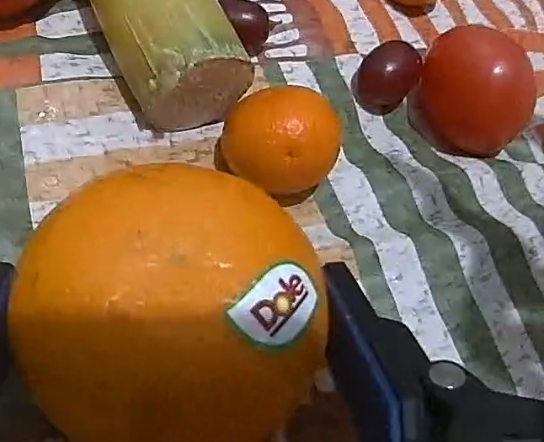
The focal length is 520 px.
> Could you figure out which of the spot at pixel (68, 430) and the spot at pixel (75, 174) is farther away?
the spot at pixel (75, 174)
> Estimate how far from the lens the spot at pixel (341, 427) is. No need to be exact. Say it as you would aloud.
thirteen centimetres
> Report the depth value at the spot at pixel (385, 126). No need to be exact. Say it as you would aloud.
eighteen centimetres
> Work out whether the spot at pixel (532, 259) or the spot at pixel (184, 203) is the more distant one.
the spot at pixel (532, 259)
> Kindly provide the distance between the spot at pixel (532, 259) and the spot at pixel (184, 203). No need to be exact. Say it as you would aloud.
twelve centimetres
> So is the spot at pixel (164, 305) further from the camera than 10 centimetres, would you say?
no
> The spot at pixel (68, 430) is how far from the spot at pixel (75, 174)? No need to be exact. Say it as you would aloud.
seven centimetres
